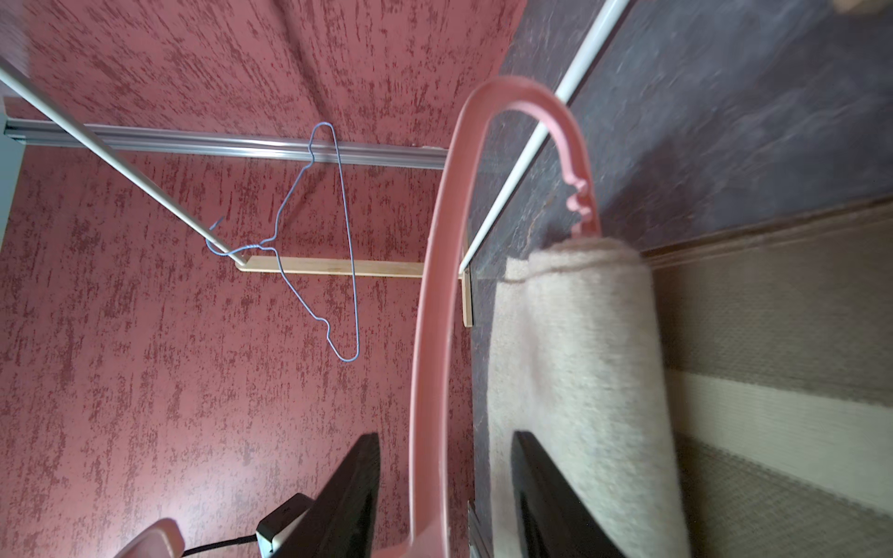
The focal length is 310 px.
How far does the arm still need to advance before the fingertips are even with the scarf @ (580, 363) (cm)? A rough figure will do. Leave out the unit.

6

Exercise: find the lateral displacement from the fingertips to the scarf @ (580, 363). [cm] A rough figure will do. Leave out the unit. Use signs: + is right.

7

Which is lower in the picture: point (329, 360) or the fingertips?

the fingertips

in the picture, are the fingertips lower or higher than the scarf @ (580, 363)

lower

